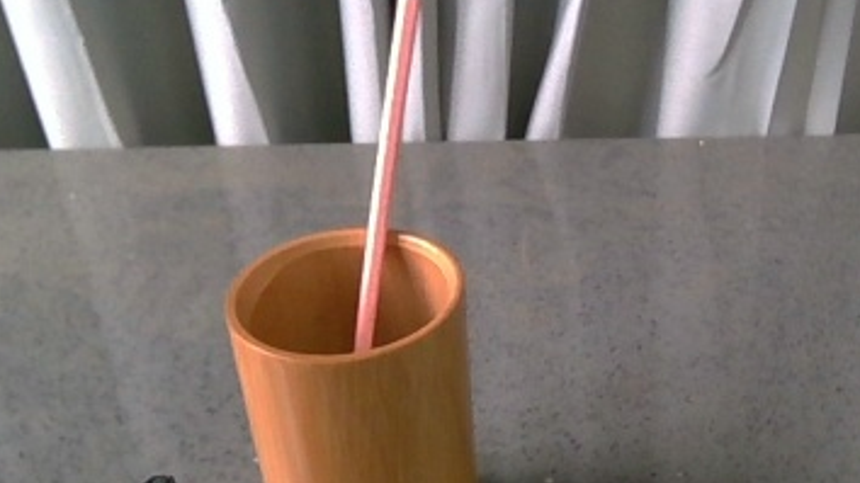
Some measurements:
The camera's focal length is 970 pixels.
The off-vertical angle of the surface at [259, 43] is 1 degree.
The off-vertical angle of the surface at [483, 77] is 5 degrees.
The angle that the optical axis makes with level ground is 31 degrees.
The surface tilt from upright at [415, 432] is 1 degree.
